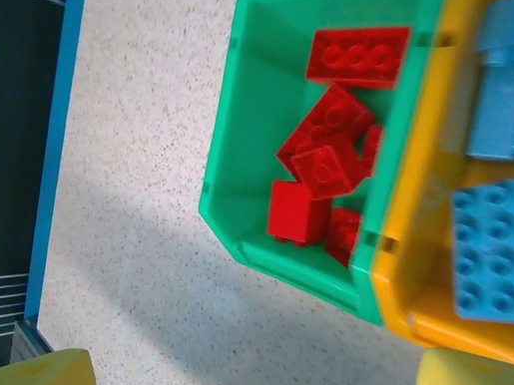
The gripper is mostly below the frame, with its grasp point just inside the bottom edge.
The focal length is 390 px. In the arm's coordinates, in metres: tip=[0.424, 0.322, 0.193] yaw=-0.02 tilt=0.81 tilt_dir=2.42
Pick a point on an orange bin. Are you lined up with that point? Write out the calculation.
Orange bin: at (418, 289)
Where the gripper would land, going straight down: (428, 292)
Error right in the picture ≈ -0.004 m
Error up in the picture ≈ 0.001 m
Picture right, in the arm's axes = (cos(yaw), sin(yaw)) = (cos(-0.02), sin(-0.02)) = (1.000, -0.020)
Picture up, in the arm's axes = (-sin(yaw), cos(yaw)) = (0.020, 1.000)
Move = error right · picture right + error up · picture up = -0.004 · (1.000, -0.020) + 0.001 · (0.020, 1.000) = (-0.004, 0.001) m
Target = tip + move = (0.424, 0.322) + (-0.004, 0.001) = (0.420, 0.323) m
Distance to move = √((-0.004)² + 0.001²) = 0.004 m
Lined up (within 0.02 m)? 0.004 < 0.02, so yes
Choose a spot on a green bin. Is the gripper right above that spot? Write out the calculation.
Green bin: at (262, 98)
Where the gripper would land, going straight down: (428, 292)
Error right in the picture ≈ -0.093 m
Error up in the picture ≈ 0.120 m
Picture right, in the arm's axes = (cos(yaw), sin(yaw)) = (cos(-0.02), sin(-0.02)) = (1.000, -0.020)
Picture up, in the arm's axes = (-sin(yaw), cos(yaw)) = (0.020, 1.000)
Move = error right · picture right + error up · picture up = -0.093 · (1.000, -0.020) + 0.120 · (0.020, 1.000) = (-0.091, 0.122) m
Target = tip + move = (0.424, 0.322) + (-0.091, 0.122) = (0.333, 0.444) m
Distance to move = √((-0.091)² + 0.122²) = 0.152 m
Lined up (within 0.02 m)? 0.152 ≥ 0.02, so no
